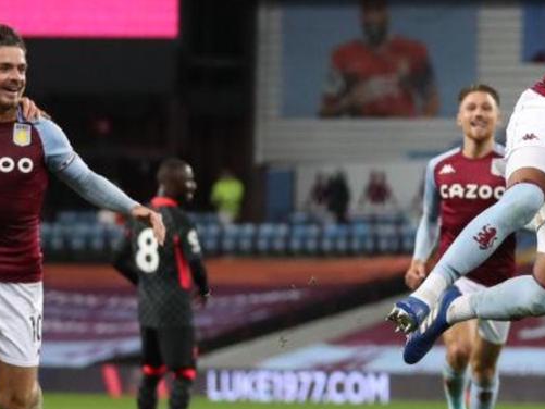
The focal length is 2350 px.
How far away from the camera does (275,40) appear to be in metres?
50.8

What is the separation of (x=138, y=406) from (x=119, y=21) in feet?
40.0

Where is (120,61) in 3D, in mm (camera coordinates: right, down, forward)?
(-1941, -1824, 30032)

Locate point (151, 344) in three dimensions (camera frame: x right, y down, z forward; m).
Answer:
(-0.96, 1.11, 18.65)

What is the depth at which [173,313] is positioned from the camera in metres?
18.5

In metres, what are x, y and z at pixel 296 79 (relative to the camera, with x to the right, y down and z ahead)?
(0.52, -2.69, 50.75)

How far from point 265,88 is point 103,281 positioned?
13.5 metres

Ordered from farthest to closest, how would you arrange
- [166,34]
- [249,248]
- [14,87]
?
1. [249,248]
2. [166,34]
3. [14,87]

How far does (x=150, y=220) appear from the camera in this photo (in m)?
11.6

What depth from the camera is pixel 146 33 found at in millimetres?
29662

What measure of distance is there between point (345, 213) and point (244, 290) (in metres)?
7.95

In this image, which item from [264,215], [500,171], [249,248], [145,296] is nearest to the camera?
[500,171]

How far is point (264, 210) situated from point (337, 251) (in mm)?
9642

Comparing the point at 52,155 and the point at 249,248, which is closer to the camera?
the point at 52,155

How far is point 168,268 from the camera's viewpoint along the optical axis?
18563 millimetres

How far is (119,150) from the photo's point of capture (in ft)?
150

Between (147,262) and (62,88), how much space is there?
11.7m

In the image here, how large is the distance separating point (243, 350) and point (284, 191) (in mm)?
13180

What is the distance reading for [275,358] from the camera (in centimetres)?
3674

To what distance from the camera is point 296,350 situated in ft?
120

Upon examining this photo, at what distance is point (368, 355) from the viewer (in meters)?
35.1

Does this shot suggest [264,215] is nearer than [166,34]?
No
